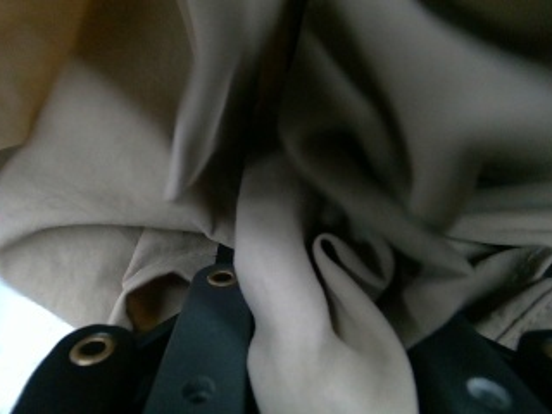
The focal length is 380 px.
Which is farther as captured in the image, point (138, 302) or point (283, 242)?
point (138, 302)

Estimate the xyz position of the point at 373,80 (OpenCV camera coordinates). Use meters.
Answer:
(0.019, -0.025, 0.076)

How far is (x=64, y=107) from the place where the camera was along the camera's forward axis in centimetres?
9.1

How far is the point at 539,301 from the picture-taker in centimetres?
9.6

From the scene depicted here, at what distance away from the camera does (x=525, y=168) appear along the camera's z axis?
0.262 ft

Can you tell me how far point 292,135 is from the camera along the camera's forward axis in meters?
0.08

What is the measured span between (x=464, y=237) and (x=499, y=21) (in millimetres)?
45

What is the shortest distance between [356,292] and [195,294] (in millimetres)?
30

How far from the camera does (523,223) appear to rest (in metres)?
0.09

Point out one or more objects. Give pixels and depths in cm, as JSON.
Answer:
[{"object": "garment", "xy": [299, 344], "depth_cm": 5.7}]

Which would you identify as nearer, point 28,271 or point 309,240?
point 309,240

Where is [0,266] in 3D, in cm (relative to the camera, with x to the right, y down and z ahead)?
(-7.9, 1.7, 10.3)

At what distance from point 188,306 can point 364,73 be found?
0.186 ft

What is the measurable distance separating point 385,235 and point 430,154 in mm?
18

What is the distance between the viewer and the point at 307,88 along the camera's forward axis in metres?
0.08

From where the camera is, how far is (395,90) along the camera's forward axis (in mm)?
75

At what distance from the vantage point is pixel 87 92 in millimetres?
90

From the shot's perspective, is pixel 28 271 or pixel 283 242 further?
pixel 28 271
